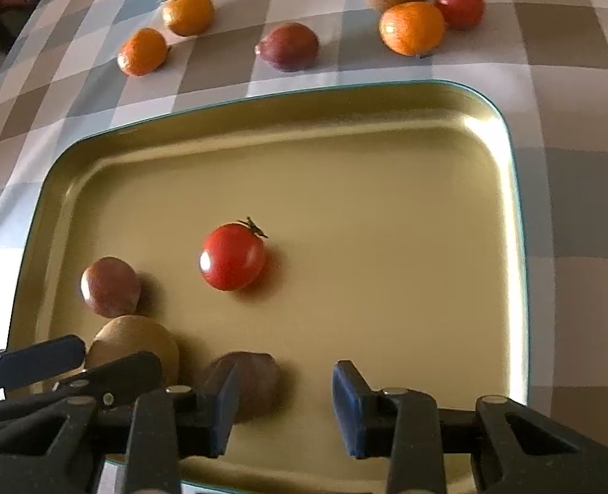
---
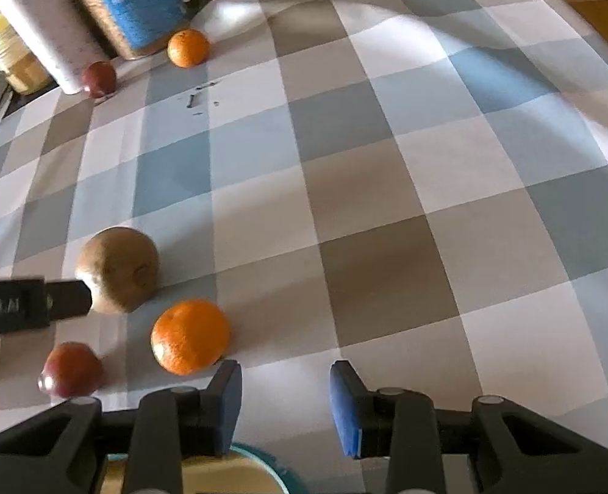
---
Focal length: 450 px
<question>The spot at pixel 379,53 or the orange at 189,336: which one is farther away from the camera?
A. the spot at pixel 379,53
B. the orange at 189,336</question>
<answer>A.</answer>
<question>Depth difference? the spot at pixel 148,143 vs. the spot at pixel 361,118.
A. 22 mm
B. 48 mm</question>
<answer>B.</answer>
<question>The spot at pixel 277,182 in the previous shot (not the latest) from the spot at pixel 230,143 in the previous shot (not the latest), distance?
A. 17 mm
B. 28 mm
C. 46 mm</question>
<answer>C.</answer>
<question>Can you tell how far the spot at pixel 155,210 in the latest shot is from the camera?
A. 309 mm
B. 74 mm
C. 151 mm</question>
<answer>A.</answer>
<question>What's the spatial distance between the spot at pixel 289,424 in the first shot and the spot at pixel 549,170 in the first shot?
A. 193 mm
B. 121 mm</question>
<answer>A.</answer>
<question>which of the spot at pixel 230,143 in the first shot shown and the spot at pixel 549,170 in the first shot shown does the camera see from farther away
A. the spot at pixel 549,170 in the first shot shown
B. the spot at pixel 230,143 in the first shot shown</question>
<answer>B.</answer>
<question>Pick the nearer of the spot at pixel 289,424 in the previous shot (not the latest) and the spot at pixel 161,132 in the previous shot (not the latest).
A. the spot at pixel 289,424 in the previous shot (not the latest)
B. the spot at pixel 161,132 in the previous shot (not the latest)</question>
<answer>A.</answer>
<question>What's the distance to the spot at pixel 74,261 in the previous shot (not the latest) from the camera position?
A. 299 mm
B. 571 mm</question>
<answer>A.</answer>
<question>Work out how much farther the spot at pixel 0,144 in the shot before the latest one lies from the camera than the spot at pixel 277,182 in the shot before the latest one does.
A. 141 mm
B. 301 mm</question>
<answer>A.</answer>
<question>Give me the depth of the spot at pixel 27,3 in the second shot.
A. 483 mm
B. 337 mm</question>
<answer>B.</answer>
